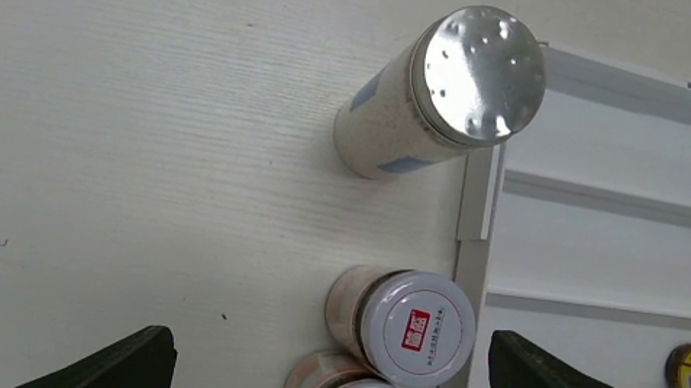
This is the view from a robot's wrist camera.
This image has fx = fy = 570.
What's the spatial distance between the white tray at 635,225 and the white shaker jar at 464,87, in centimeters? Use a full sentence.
The actual distance between the white tray at 635,225 and the white shaker jar at 464,87 is close to 26.7 cm.
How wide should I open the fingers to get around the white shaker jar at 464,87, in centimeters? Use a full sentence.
The physical width of the white shaker jar at 464,87 comes out to 5.1 cm.
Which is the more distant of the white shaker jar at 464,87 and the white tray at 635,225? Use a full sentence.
Of the two, the white shaker jar at 464,87 and the white tray at 635,225, the farther is the white tray.
